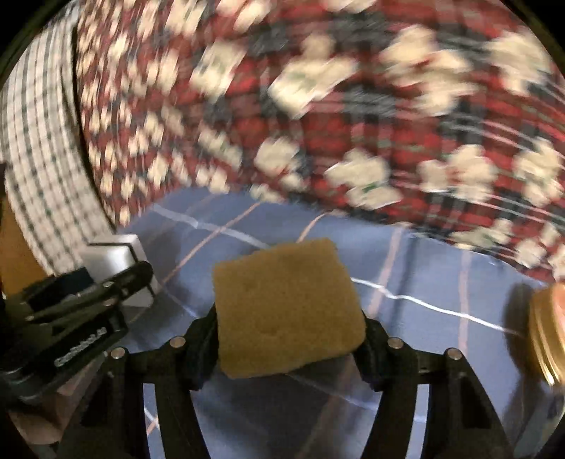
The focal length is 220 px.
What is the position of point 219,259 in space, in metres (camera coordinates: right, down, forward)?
(-0.065, 0.016, 0.206)

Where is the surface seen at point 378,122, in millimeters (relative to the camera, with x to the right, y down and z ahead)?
(79, -102, 151)

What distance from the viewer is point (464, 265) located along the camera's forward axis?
171 mm

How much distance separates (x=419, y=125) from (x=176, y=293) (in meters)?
0.26

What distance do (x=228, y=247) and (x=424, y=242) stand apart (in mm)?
212

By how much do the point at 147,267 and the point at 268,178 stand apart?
0.604ft

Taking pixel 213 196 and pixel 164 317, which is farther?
pixel 213 196

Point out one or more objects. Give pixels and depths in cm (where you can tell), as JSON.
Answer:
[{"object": "tan sponge", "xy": [286, 300], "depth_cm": 8.8}, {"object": "white sponge", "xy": [113, 254], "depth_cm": 12.0}, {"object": "round gold-rimmed lid", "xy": [547, 332]}]

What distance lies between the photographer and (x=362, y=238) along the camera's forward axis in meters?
0.22

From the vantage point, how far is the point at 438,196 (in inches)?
6.58

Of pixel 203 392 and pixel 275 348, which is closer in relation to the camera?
pixel 275 348

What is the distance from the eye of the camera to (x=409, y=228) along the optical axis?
0.22 m

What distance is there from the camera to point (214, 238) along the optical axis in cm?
23.2

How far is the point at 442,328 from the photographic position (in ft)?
0.42

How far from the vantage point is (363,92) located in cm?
13.8

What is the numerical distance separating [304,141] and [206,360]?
7.88 inches

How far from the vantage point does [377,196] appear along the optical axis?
0.21 m

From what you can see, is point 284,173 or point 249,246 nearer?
point 249,246
